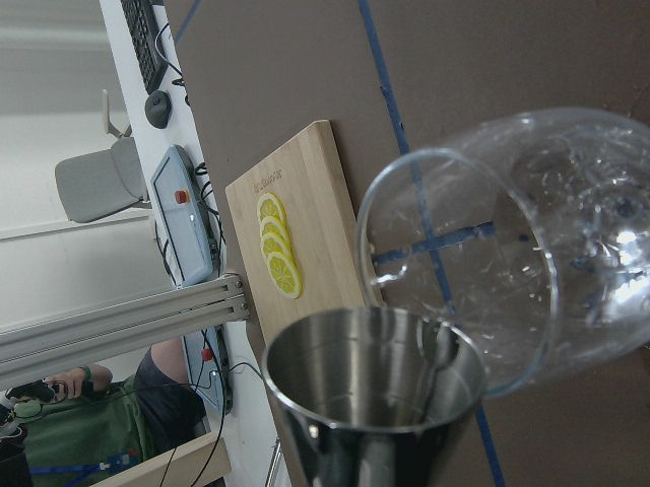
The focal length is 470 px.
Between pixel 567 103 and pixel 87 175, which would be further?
pixel 87 175

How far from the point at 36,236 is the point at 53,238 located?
0.075 meters

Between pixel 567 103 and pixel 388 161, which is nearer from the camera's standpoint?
pixel 567 103

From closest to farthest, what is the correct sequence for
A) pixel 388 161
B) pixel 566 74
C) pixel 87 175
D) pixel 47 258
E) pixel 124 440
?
1. pixel 566 74
2. pixel 388 161
3. pixel 124 440
4. pixel 87 175
5. pixel 47 258

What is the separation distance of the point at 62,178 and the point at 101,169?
0.510ft

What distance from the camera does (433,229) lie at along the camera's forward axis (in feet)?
1.238

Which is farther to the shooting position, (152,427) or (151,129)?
(152,427)

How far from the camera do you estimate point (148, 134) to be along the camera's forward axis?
1253 mm

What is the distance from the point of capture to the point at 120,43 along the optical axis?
1311 mm

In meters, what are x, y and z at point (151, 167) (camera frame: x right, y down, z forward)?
(-0.477, -0.216, 1.297)

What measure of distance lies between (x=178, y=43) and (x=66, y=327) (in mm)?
442

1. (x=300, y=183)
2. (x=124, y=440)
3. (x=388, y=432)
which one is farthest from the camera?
(x=124, y=440)

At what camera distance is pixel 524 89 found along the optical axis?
11.58 inches

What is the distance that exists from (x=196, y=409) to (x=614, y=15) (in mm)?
1527

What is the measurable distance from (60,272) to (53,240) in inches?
6.36

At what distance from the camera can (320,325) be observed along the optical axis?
21.3 cm

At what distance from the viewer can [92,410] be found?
1.497 metres

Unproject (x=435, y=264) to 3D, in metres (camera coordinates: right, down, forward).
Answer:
(0.089, 0.015, 0.383)

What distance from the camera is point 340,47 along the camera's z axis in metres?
0.423

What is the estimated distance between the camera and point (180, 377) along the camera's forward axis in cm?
142.6

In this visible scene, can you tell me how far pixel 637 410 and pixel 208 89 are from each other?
1.994 feet

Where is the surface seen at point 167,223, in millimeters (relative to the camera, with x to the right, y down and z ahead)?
(-395, -56, 1178)

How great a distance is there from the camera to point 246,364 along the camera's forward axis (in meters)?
1.017
